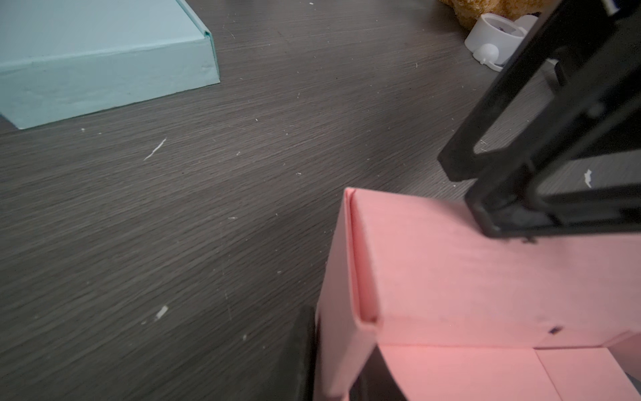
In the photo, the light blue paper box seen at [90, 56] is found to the left of the gripper.
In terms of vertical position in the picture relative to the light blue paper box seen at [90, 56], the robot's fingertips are further down.
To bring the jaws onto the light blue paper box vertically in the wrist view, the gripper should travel 9.6 cm up.
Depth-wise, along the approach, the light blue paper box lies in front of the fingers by 12.6 cm.
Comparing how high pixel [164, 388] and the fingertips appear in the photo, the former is lower.
